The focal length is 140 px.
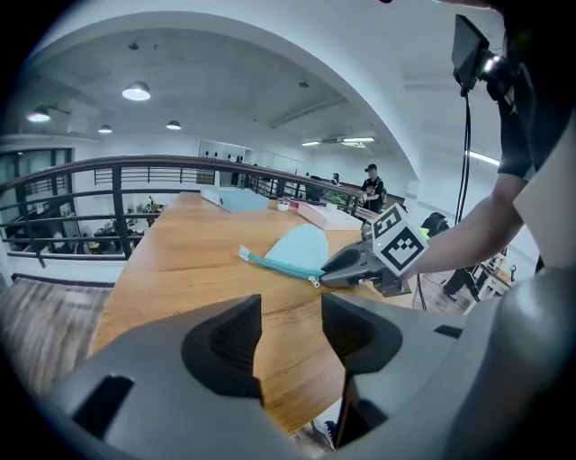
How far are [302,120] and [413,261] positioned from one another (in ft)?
19.24

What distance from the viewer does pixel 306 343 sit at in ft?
0.48

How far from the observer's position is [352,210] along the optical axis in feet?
6.19

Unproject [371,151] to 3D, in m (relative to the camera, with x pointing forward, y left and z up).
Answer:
(4.264, -3.082, 2.916)

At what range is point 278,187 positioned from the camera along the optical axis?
116.6 cm

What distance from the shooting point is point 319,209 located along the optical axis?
2.336ft

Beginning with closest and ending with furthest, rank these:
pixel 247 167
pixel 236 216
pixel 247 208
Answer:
pixel 236 216 → pixel 247 208 → pixel 247 167

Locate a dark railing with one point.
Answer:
[81, 179]

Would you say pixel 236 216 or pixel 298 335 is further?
pixel 236 216

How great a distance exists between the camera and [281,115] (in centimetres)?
426.3

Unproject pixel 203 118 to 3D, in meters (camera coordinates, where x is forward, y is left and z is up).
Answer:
(3.880, 3.307, 4.297)

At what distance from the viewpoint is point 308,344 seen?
14.7 cm

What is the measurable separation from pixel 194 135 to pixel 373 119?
6.32m

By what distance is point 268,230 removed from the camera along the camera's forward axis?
0.47m

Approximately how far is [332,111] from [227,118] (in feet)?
13.19

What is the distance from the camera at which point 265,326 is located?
0.16 meters

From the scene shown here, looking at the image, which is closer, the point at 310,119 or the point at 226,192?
the point at 226,192

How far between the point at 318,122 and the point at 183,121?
519.6 centimetres

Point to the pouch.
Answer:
(301, 248)
